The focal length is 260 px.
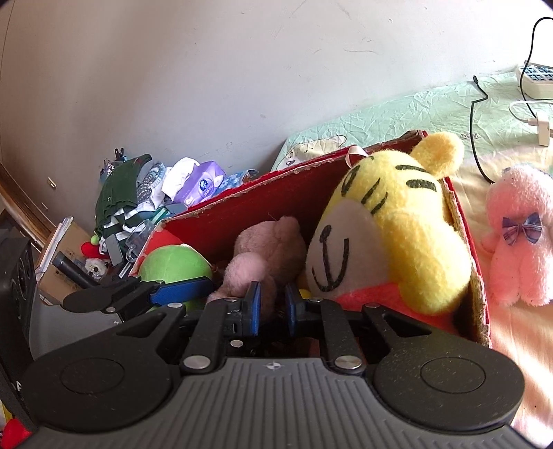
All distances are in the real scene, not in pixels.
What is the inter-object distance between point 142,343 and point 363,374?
58 millimetres

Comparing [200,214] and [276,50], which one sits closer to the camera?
[200,214]

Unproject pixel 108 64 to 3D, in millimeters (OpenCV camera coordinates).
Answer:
(-505, -485, 543)

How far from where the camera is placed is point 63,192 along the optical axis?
3.913 feet

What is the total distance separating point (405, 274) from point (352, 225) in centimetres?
4.4

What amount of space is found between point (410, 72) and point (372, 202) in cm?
50.1

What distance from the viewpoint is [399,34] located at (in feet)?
1.197

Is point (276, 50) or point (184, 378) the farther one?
point (276, 50)

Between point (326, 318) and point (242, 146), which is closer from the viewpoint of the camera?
point (326, 318)

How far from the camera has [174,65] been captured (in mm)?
534

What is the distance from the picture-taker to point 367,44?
0.406 meters

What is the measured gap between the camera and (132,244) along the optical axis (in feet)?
1.744

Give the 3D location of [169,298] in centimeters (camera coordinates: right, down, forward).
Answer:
(-8.7, 6.1, 19.4)

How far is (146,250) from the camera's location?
264 millimetres

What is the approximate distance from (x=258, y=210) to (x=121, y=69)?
70.0 centimetres

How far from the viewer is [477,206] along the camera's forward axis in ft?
0.711

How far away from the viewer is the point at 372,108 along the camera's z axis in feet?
1.611

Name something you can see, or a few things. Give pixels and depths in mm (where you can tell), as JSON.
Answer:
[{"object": "bow", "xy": [532, 228]}, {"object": "green plush", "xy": [173, 263], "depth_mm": 222}]
